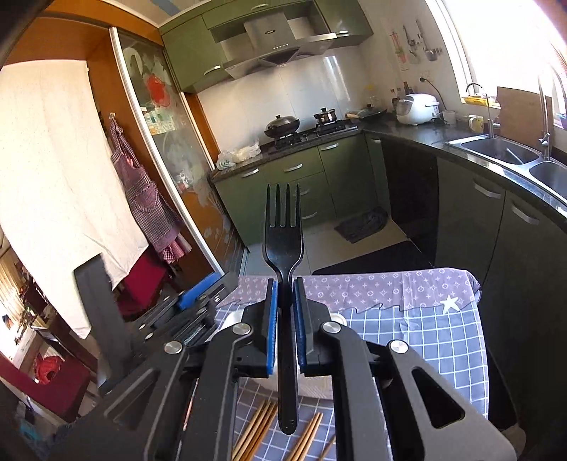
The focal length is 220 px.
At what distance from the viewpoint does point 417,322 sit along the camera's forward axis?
0.29 meters

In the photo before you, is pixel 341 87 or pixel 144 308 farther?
pixel 341 87

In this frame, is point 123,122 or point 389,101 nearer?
point 123,122

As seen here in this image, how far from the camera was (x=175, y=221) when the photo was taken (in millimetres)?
1219

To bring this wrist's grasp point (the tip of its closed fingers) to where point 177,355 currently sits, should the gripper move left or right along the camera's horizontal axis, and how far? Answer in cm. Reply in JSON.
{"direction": "left", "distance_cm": 3.7}

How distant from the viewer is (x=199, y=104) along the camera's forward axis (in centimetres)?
176.0

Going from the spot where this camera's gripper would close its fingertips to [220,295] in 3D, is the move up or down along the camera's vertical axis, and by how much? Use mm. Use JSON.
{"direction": "down", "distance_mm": 20}

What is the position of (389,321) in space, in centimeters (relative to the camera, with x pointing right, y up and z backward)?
(18.4, -15.0, -32.0)

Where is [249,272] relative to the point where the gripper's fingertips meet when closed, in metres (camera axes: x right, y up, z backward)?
(-0.273, -0.282, -1.675)

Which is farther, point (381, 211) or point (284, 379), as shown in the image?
point (381, 211)

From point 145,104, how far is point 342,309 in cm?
146.0

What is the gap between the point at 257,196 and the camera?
5.728 feet

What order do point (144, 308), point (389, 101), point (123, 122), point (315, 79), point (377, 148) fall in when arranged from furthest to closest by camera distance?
1. point (315, 79)
2. point (389, 101)
3. point (377, 148)
4. point (144, 308)
5. point (123, 122)

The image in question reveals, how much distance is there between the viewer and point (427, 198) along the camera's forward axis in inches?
36.67

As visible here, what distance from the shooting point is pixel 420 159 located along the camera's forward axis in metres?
0.87

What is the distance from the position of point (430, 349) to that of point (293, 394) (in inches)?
11.92

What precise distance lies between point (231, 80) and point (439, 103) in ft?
5.92

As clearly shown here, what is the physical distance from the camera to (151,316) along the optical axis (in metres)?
0.18

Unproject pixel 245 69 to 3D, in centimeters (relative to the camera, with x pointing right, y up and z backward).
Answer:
(-30.7, 140.9, -146.0)

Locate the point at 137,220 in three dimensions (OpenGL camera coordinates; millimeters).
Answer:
(-862, 80, -1102)

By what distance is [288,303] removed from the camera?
113mm

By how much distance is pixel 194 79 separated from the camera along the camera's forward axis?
53.38 inches

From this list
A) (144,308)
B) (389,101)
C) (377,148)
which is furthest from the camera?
(389,101)

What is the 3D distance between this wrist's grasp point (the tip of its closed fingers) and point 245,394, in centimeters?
29.2

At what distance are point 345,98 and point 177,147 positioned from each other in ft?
5.26

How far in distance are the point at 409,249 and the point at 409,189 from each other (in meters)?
0.45

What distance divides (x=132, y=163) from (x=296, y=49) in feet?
4.84
